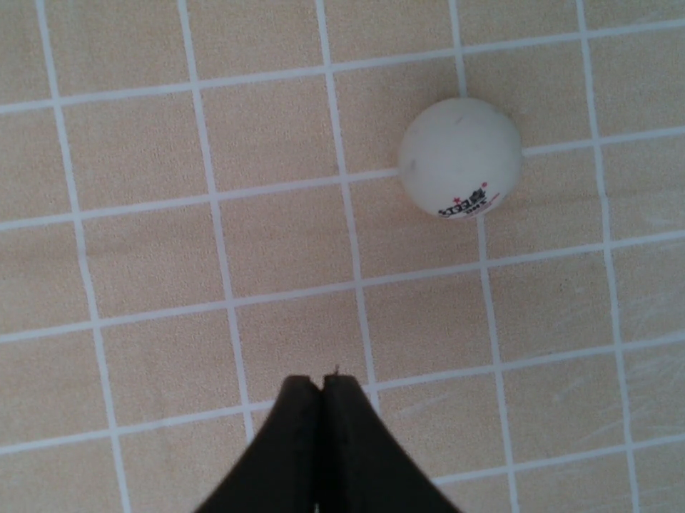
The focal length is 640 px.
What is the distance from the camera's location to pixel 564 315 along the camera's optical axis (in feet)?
0.818

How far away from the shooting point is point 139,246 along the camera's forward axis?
0.734 ft

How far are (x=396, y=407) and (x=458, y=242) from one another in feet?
0.216

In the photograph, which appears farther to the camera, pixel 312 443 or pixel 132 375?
pixel 132 375

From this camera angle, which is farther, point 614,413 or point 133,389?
point 614,413

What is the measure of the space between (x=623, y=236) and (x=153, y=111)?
17.9 cm

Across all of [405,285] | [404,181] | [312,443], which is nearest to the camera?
[312,443]

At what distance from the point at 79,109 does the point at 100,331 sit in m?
0.078

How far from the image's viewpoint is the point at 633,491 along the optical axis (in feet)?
0.847

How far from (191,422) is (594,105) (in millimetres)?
189

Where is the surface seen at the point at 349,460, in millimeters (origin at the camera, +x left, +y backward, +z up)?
(-1, -85, -27)

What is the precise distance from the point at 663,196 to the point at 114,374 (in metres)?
0.214

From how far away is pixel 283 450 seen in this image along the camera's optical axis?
87 mm

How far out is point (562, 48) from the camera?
9.60 inches

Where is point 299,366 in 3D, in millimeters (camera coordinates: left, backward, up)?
(16, -235, -40)

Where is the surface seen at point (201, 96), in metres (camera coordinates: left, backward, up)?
(0.049, -0.225, 0.056)

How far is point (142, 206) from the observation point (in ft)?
0.732

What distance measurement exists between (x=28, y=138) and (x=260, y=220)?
0.275 ft

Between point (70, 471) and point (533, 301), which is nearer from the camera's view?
point (70, 471)

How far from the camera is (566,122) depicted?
24.5 cm

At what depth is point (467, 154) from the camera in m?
0.201

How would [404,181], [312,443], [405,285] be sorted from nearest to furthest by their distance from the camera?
[312,443], [404,181], [405,285]

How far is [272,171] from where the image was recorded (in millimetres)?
229
